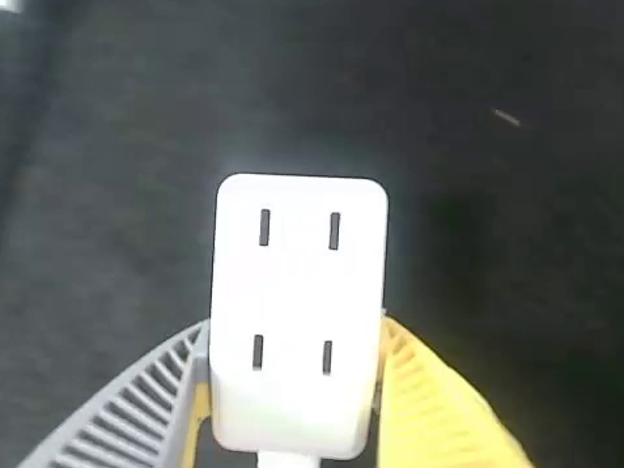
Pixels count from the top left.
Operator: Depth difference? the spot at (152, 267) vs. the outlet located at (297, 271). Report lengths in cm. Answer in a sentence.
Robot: The front-to-back separation from the outlet located at (297, 271) back to the spot at (152, 267) is 3.2 cm.
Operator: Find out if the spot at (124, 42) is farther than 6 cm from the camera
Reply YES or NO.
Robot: YES.
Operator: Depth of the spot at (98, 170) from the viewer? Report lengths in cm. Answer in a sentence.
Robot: By my estimate, the spot at (98, 170) is 14.0 cm from the camera.
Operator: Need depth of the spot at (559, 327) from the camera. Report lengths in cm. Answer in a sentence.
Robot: The spot at (559, 327) lies at roughly 13.1 cm from the camera.
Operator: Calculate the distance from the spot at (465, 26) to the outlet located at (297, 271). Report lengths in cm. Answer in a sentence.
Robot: The Euclidean distance from the spot at (465, 26) to the outlet located at (297, 271) measures 6.6 cm.
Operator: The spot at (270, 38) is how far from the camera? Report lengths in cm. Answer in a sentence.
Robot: Measured from the camera, the spot at (270, 38) is 13.5 cm away.
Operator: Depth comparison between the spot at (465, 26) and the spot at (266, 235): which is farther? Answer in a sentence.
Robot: Seen from the camera, of the spot at (465, 26) and the spot at (266, 235) the further one is the spot at (465, 26).
